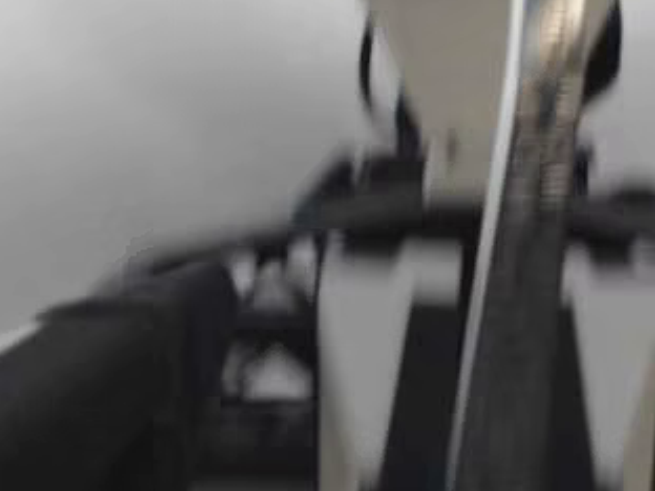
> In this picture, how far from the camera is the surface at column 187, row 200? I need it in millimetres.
861 millimetres.
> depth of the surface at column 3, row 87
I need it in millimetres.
806 millimetres.
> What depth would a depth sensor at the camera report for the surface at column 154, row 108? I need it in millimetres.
829 millimetres.
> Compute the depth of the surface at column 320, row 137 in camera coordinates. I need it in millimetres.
843 millimetres.
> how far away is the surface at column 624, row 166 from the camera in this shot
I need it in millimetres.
819 millimetres.
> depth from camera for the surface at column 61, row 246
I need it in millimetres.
859 millimetres.
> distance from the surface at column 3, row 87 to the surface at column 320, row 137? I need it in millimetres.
190 millimetres.
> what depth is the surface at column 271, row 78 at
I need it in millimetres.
818 millimetres.
